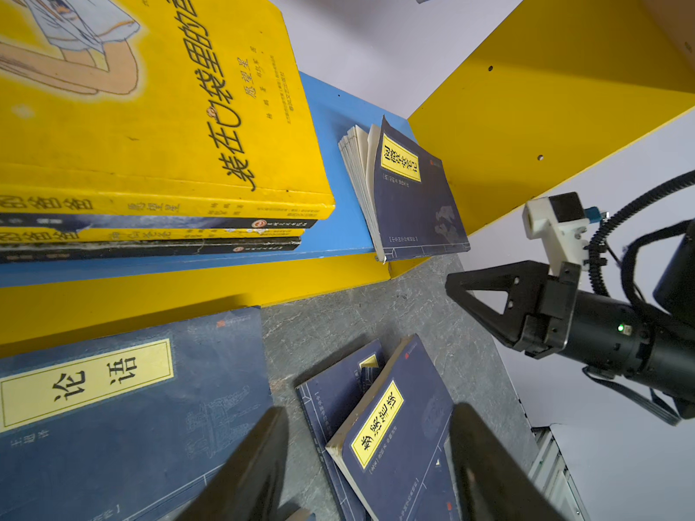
**camera frame (x right, y down, z forward): where is the pale-yellow title label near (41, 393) relative to the fingertip point, in cm?**
(-21.0, 3.3, 9.6)

